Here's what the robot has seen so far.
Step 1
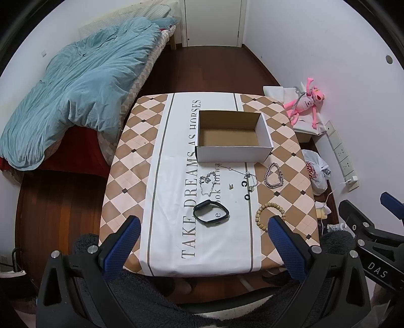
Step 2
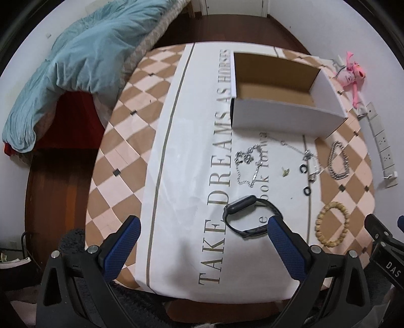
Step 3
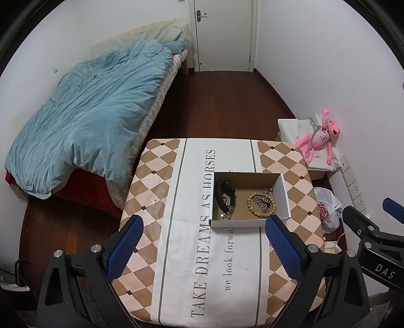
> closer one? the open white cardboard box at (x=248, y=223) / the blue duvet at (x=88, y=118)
Should be the open white cardboard box.
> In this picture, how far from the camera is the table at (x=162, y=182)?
Depth: 0.442 m.
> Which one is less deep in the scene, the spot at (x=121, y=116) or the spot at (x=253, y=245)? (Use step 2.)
It looks like the spot at (x=253, y=245) is nearer.
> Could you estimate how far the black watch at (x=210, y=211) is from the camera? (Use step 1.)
0.338 m or so.
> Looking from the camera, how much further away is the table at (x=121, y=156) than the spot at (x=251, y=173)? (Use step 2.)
About 0.032 m further away.
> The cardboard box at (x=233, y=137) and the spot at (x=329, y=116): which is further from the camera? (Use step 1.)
I think the spot at (x=329, y=116).
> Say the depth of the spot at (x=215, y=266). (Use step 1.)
That's 0.282 m.
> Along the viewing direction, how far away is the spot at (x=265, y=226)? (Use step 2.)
About 0.181 m.
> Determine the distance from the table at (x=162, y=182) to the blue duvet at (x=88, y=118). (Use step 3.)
I'd say 0.343 m.
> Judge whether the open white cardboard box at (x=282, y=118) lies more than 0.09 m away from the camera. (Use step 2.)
yep
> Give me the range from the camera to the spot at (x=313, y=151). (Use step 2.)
Depth: 0.205 m.
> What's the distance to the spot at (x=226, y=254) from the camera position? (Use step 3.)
0.320 m, roughly.
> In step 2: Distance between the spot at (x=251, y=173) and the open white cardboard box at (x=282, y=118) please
Around 0.090 m.
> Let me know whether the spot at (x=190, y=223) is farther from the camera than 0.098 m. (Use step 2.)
yep
